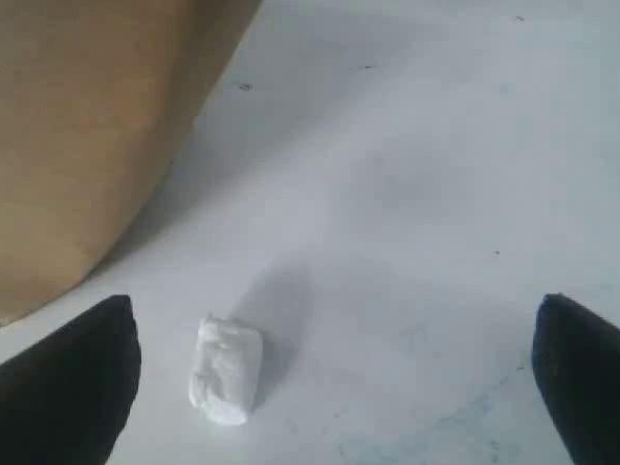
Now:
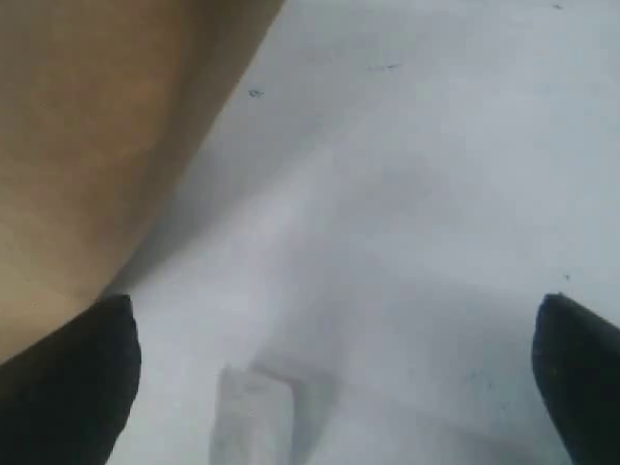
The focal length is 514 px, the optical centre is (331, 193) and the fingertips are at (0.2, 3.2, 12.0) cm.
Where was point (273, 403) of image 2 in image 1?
[244, 343]
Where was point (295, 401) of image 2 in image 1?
[264, 347]
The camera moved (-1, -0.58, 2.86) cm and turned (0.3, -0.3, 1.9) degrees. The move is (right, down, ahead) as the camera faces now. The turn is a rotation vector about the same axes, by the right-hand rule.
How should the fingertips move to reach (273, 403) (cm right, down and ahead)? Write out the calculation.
Match in image 1: (244, 343)
Lens distortion: small
Corrected for the turn = (244, 343) rotated by (-0.3, 0.3, -1.9) degrees = (252, 349)
Shift in y = 349 − 403 = -54 px
Pixels from centre = 349 − 193 = 156 px
Depth = (focal length × move down − pixels from centre × move ahead) / shift = (514 × (-0.58) − 156 × 2.86) / (-54) = (-298.12 − 446.16) / (-54) = -744.28 / (-54) = 13.8 cm
Right of the camera = (x − centre x) × depth / focal length = (273 − 331) × 13.8 / 514 = -1.6 cm
Down from the camera = (y − centre y) × depth / focal length = (403 − 193) × 13.8 / 514 = 5.6 cm
From the fingertips = (right, down, depth) − fingertips = (-1.6, 5.6, 13.8) − (0.2, 3.2, 12.0) = (-1.8, 2.4, 1.8) cm
Would the fingertips close on that exact spot? no
